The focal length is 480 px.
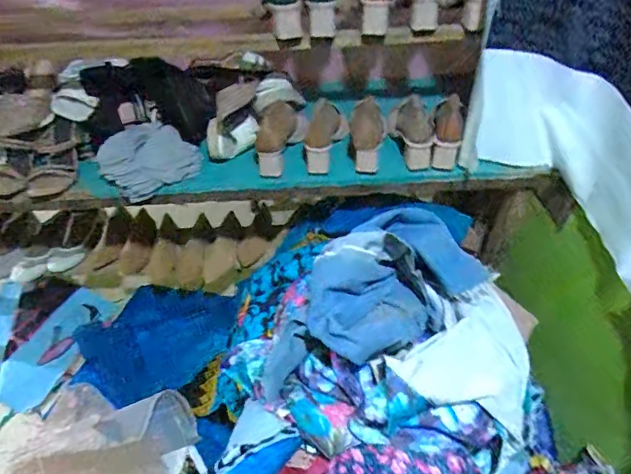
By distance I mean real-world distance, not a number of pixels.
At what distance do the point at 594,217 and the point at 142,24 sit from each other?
38.69 inches

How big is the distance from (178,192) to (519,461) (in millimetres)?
800

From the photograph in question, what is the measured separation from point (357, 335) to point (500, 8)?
621 millimetres

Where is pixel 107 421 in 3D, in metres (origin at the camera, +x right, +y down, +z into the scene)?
(-0.504, 0.447, 1.160)

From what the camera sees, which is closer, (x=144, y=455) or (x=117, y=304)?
(x=144, y=455)

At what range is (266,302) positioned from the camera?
94.1cm

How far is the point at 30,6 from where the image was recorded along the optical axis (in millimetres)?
1042

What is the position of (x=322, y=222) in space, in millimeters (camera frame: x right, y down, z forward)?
(16, -34, 1125)

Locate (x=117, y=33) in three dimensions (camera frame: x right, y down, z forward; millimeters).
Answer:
(-423, -433, 1023)

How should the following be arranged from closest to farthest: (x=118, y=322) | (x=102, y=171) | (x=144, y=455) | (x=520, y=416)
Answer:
(x=520, y=416) < (x=102, y=171) < (x=144, y=455) < (x=118, y=322)

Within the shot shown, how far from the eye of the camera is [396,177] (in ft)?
3.244

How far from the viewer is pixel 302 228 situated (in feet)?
3.945

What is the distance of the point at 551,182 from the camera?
1.022 metres

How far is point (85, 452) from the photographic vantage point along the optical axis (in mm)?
1113

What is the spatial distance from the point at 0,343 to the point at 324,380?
124.9 cm

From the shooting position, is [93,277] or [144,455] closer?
[144,455]

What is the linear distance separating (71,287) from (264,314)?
0.915 m

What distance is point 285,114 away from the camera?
3.445ft

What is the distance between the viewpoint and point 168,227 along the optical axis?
1.408 metres

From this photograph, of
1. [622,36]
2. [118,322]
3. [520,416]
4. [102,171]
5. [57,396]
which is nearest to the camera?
[520,416]

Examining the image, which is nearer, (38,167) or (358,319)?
(358,319)

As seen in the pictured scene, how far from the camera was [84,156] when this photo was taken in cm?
102.5

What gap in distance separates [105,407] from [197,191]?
65.0 centimetres
